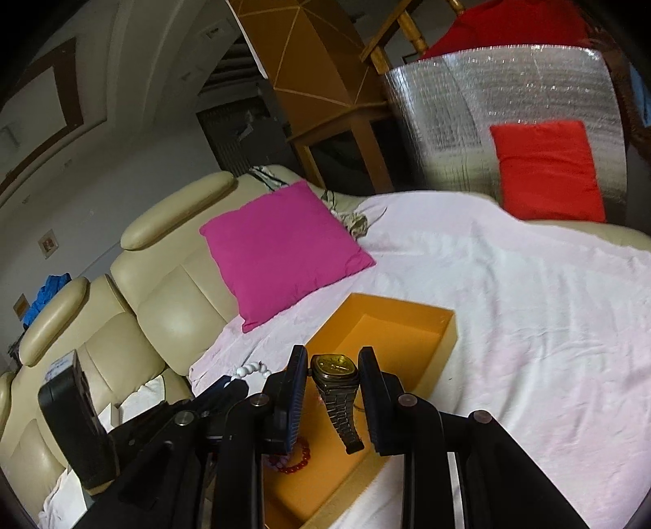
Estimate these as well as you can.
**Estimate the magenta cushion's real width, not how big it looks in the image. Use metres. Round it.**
roughly 0.36 m

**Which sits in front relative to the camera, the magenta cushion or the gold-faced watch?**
the gold-faced watch

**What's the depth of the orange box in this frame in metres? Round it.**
roughly 0.39 m

